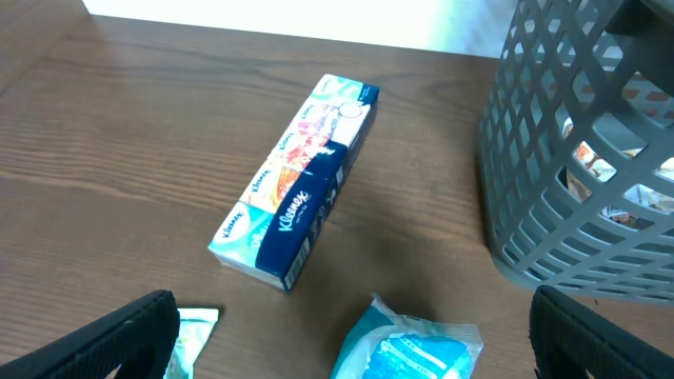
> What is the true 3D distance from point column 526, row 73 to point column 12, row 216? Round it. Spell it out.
Fifty-three centimetres.
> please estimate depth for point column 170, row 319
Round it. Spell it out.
Eight centimetres.
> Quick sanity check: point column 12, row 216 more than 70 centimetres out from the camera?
No.
